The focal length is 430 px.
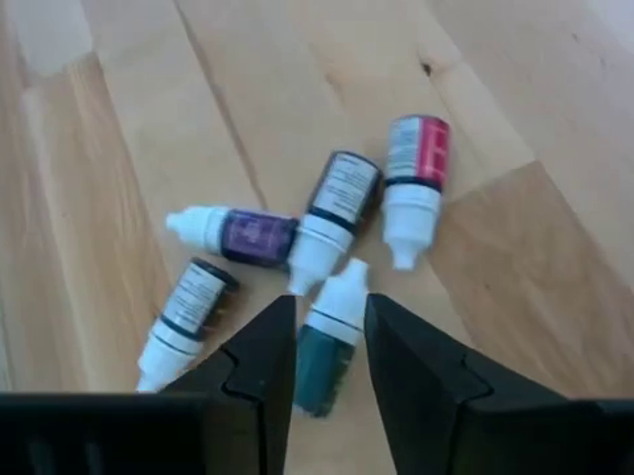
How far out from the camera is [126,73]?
19.1cm

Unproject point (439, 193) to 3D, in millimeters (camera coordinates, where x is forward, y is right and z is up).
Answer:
(134, 37, 14)

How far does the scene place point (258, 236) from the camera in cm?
13.7

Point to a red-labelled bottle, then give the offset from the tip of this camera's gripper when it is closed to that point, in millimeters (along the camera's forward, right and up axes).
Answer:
(414,178), offset (21, 25, 38)

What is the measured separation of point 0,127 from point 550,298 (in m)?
0.246

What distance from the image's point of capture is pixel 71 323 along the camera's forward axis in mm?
163

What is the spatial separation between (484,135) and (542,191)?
2.7 centimetres

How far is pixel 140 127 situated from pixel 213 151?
3.9cm

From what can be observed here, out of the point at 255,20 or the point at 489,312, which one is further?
the point at 255,20

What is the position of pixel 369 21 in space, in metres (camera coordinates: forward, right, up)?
(0.170, 0.020, 0.085)

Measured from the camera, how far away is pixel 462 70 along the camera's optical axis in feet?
0.512

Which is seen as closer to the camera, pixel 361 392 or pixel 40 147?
pixel 361 392

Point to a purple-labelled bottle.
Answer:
(246, 234)

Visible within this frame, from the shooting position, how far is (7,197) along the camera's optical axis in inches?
7.39

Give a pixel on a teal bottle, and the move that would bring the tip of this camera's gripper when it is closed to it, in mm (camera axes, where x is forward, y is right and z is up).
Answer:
[324,356], offset (13, -2, -14)

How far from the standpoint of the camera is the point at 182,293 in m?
0.137

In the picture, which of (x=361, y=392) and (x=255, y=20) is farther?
(x=255, y=20)

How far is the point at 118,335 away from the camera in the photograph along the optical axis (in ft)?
0.518

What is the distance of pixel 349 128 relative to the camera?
0.160 m

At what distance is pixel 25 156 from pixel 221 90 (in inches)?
3.93
